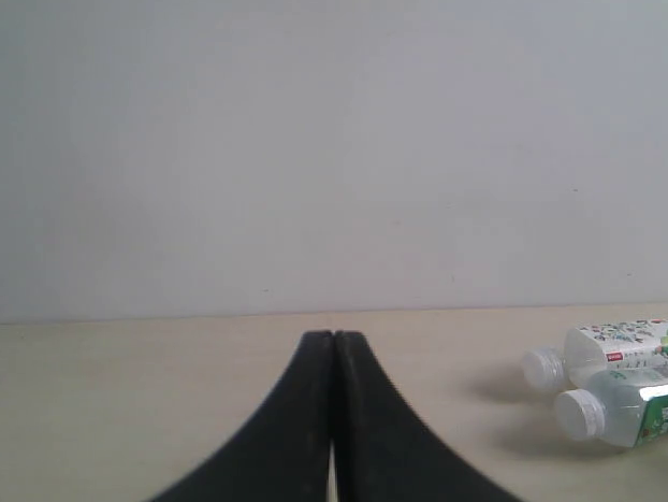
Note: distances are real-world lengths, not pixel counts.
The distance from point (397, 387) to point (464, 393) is seven centimetres.
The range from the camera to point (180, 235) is sixty-seven centimetres.
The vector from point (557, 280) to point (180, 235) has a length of fifty-one centimetres.
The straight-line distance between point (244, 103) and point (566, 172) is forty-one centimetres.
